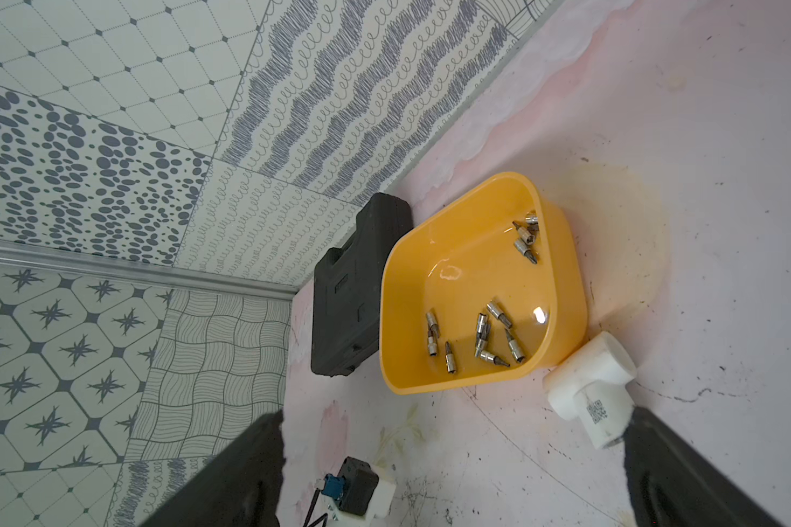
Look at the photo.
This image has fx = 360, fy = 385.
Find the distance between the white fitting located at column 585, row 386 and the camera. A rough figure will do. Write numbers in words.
Two hundred fifty-three millimetres
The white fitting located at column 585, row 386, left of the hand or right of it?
Right
